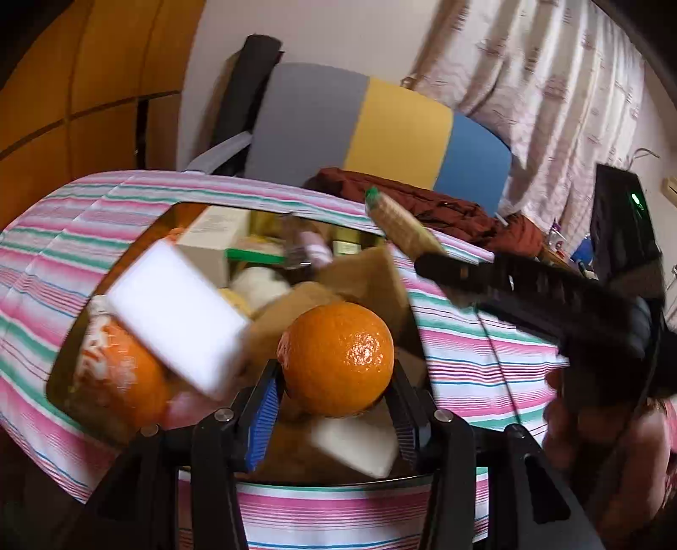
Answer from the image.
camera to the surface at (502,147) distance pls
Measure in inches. The distance between the lens and the surface at (502,147) is 33.4 in.
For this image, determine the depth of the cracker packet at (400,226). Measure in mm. From the lens, the cracker packet at (400,226) is about 159 mm away.
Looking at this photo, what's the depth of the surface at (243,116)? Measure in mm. Measured from the camera, the surface at (243,116) is 808 mm away.
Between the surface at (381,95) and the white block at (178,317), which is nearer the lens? Between the white block at (178,317) and the surface at (381,95), the lens is nearest to the white block at (178,317).
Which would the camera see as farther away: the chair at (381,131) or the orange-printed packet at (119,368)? Of the chair at (381,131) and the orange-printed packet at (119,368), the one sitting further away is the chair.
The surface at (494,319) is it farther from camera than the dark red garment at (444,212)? nope
